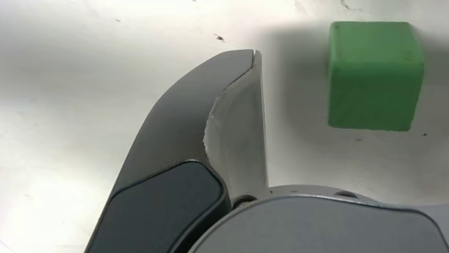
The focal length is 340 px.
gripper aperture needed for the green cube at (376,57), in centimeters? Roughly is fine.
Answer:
The green cube at (376,57): about 4cm.
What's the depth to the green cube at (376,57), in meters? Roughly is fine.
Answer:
Estimated at 0.14m.
